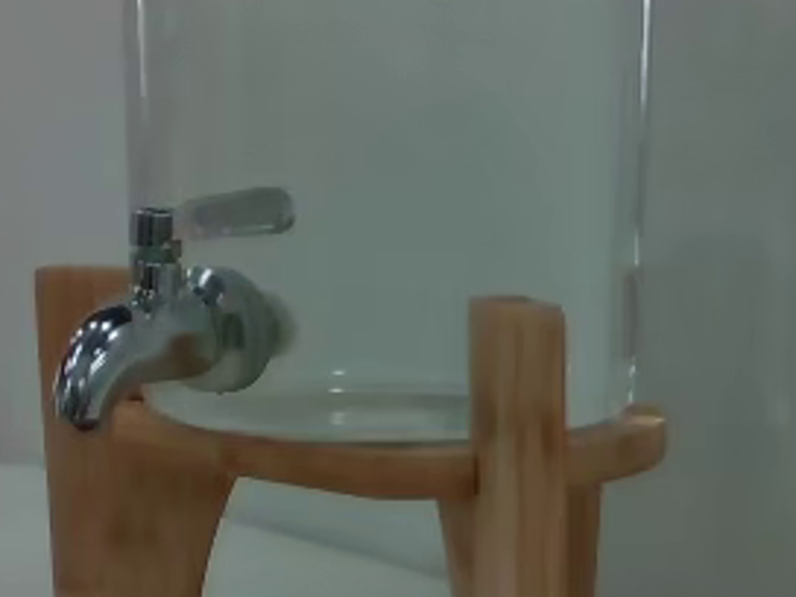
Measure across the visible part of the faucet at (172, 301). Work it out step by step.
Actual size ≈ 4.6 cm
Edge pixels: (156, 209), (188, 385)
Apparent size = √((188 − 156)² + (385 − 209)²) = 179 px
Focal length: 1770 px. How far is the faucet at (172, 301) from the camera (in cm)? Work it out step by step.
Depth = focal length × actual size / apparent size = 1770 × 4.6 / 179 = 45.5 cm
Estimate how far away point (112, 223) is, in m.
0.90
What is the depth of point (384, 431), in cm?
48.1
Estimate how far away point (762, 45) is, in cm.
60.1
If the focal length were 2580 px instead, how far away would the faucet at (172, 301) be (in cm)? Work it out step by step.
Depth = focal length × actual size / apparent size = 2580 × 4.6 / 179 = 66.3 cm
